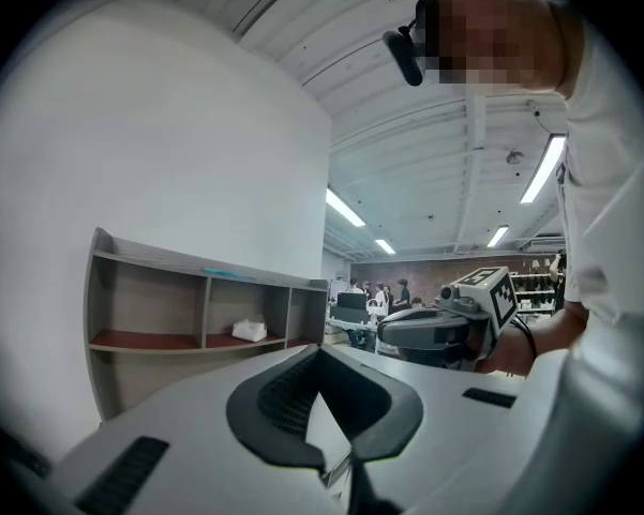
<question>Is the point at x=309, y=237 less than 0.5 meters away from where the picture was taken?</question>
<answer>nope</answer>
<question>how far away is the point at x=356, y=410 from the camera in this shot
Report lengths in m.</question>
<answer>Approximately 0.060 meters.</answer>
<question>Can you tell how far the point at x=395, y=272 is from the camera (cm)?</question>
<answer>Maybe 519.6 centimeters.</answer>
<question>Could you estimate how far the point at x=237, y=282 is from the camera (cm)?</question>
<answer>The depth is 57.9 centimeters.</answer>
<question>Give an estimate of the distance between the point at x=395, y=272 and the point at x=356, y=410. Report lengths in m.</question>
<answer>It comes to 5.721 meters.</answer>
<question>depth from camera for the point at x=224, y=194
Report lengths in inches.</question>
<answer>Looks like 21.9 inches.</answer>
